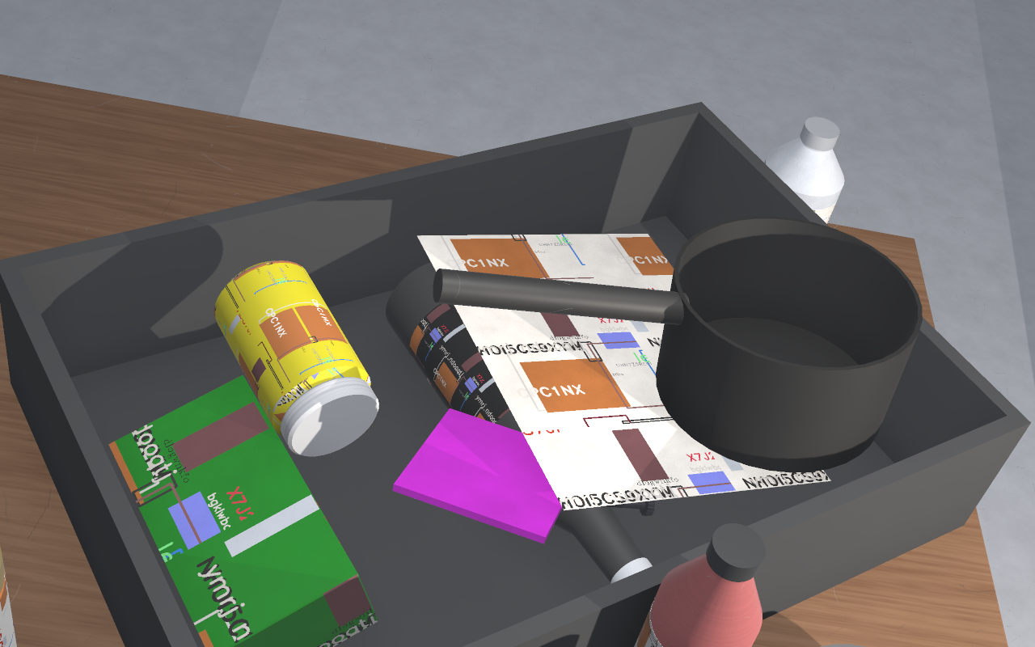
required jaw opening for the jar - 6.8 cm
length of the jar - 13.3 cm
the sheet of paper depth estimate - 96.0 cm
the box near 241,526 depth (from camera) - 82.0 cm
